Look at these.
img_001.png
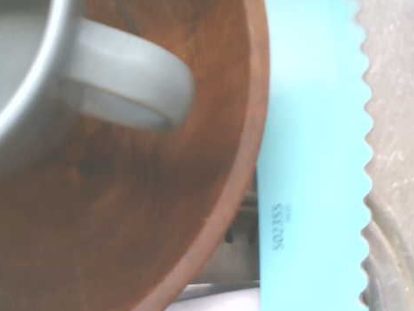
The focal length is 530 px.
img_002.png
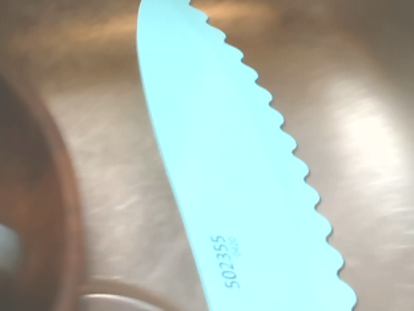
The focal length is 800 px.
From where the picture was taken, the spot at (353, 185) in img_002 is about 37.3 cm away.
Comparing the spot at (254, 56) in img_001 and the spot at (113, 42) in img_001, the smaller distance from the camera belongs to the spot at (113, 42) in img_001.
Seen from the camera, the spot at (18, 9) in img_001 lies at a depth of 16.1 cm.
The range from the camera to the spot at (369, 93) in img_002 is 38.1 cm.
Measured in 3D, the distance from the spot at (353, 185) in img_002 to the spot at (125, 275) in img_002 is 11.0 cm.
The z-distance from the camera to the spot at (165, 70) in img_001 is 10.9 cm.
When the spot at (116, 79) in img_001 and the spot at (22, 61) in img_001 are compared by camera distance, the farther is the spot at (22, 61) in img_001.
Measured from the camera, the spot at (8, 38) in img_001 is 16.2 cm away.
